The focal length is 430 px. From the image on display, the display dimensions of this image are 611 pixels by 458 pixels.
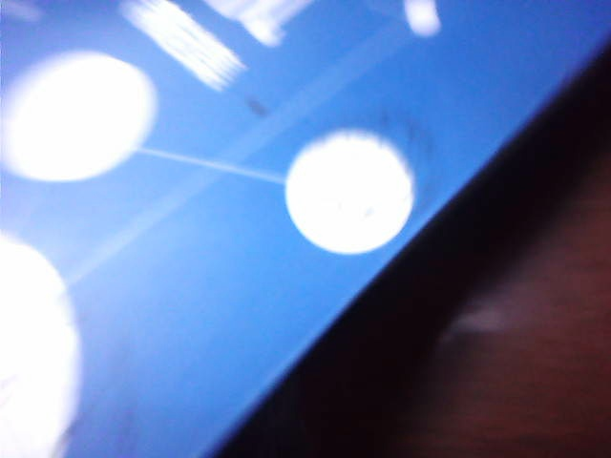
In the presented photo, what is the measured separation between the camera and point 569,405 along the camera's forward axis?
0.287ft

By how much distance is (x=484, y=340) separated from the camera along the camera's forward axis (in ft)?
0.311

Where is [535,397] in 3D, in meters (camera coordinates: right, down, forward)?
(0.046, 0.035, 0.091)

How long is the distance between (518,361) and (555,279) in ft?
0.062

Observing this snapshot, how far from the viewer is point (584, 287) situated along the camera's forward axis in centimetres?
9.0

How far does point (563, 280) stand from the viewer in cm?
9.1

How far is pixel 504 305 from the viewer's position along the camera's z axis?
9.4 cm

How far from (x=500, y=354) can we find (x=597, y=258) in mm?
28

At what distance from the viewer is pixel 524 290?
3.68 inches

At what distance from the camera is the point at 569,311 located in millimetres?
90

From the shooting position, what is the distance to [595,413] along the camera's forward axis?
0.280 ft

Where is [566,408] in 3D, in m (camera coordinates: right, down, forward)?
(0.051, 0.037, 0.088)

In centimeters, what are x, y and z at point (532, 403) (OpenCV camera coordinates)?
(4.6, 3.6, 9.0)

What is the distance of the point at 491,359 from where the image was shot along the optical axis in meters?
0.095

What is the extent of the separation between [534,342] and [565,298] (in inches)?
0.44

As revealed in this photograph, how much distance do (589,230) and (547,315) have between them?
20 millimetres
